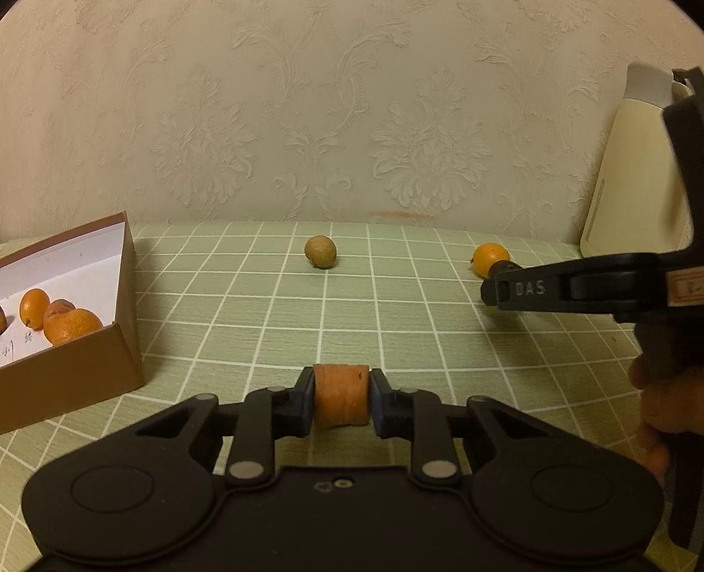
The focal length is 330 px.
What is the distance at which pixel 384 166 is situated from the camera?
342 millimetres

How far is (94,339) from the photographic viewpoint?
128mm

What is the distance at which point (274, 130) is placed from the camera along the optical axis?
318 millimetres

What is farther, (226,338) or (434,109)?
(434,109)

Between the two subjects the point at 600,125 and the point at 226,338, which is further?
the point at 600,125

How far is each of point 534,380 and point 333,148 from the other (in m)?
0.29

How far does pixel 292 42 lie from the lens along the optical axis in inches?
10.31

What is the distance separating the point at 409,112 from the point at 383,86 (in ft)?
0.13

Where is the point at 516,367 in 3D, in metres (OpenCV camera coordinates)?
(0.109, 0.044, 0.185)

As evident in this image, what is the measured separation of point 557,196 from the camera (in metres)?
0.35

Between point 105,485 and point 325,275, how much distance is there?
0.23 meters

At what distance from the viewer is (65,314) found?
0.501ft

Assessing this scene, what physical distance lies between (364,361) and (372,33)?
1.045ft

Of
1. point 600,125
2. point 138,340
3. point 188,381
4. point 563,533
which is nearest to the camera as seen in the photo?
point 563,533

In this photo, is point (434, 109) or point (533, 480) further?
point (434, 109)

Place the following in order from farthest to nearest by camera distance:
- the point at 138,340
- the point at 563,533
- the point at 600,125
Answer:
1. the point at 600,125
2. the point at 138,340
3. the point at 563,533

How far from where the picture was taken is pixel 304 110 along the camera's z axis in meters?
0.31

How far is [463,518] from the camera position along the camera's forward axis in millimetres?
46

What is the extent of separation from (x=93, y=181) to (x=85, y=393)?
1.154 feet

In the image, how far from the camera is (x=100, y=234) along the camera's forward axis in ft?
0.87

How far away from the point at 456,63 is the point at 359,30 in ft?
0.35

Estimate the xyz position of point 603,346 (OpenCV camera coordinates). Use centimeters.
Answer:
(20.5, 3.8, 20.0)

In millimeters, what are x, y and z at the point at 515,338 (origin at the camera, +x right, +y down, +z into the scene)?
(120, 28, 208)
